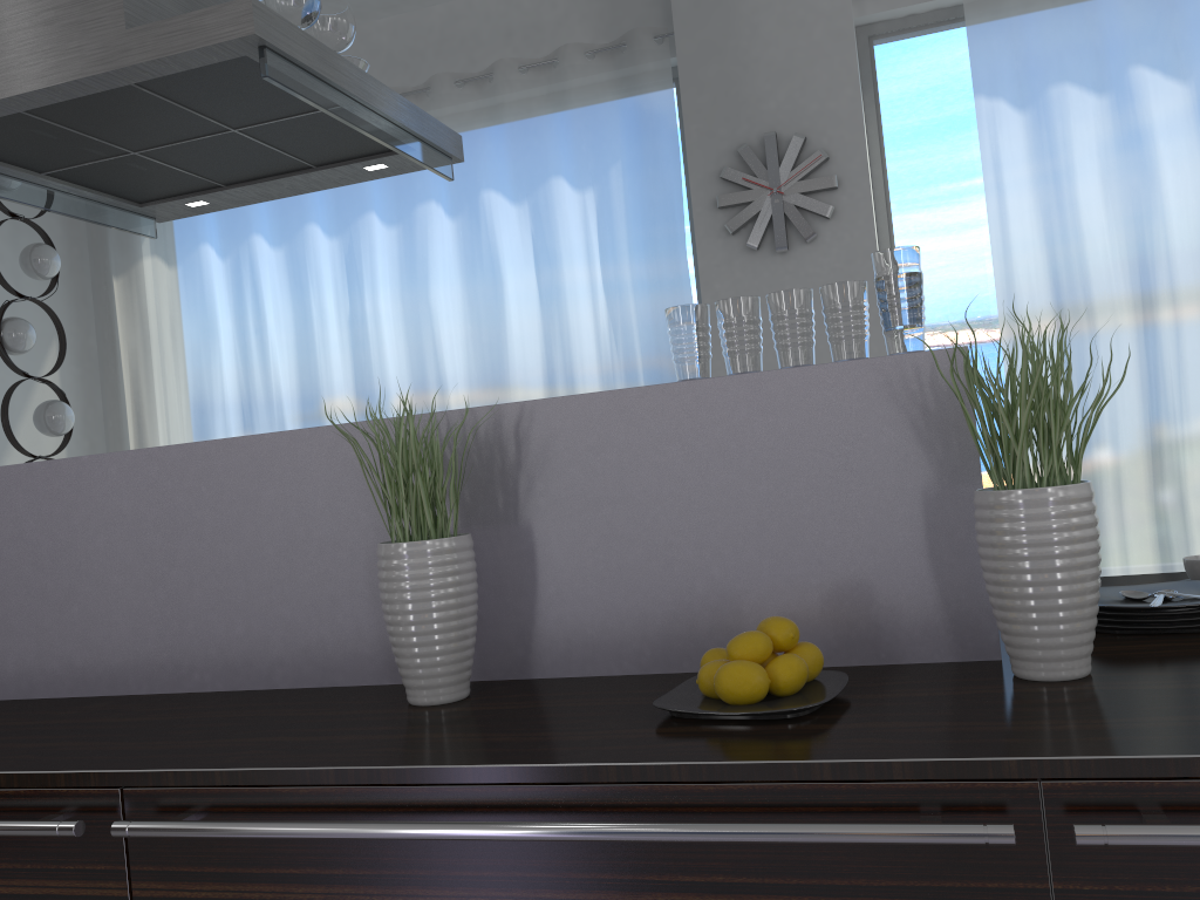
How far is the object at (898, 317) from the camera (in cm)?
154.9
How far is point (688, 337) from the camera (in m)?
1.61
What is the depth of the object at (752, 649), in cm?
135.1
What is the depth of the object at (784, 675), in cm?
133.4
